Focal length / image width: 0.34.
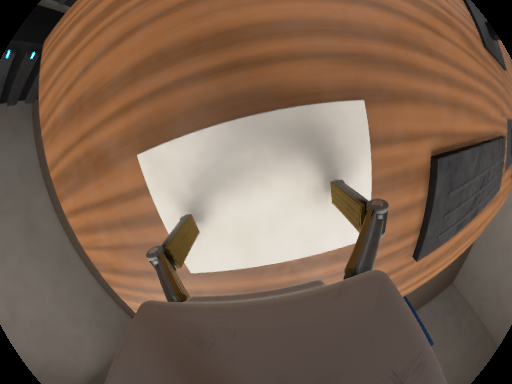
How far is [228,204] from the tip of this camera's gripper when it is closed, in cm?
3.7

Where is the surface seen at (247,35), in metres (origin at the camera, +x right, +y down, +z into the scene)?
(-0.008, -0.156, 0.123)

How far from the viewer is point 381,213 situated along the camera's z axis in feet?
0.31

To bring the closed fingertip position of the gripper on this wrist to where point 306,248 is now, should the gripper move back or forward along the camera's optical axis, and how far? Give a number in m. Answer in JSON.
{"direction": "forward", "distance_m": 0.033}

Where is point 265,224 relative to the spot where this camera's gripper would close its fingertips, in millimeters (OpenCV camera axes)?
(6, 20, 21)

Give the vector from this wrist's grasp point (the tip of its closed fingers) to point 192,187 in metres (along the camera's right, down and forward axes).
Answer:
(-0.073, -0.022, 0.006)

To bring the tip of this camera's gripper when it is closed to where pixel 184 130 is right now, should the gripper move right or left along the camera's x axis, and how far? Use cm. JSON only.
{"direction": "left", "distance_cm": 7.8}

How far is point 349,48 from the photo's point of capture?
0.12 m

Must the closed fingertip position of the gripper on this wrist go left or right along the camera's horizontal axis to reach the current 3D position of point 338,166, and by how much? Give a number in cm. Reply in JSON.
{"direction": "right", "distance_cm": 8.2}

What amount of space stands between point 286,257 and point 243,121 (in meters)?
0.17

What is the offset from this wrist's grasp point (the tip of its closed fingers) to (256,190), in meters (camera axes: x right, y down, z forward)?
(-0.005, -0.018, 0.007)

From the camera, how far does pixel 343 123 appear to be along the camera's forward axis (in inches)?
5.97

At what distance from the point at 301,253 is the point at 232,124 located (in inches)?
6.77

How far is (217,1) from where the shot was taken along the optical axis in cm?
10.4

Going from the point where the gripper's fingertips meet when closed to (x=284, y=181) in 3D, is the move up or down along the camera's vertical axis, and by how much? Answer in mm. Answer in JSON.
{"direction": "up", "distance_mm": 28}

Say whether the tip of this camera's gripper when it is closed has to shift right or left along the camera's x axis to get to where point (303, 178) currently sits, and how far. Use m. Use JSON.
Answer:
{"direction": "right", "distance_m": 0.043}

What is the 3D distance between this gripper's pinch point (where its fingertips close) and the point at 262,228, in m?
0.03

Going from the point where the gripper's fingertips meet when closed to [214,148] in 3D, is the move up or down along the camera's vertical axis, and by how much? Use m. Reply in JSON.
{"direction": "up", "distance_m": 0.059}

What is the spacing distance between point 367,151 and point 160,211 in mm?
250

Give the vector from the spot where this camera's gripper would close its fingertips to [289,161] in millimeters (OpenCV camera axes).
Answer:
(28, -47, -4)
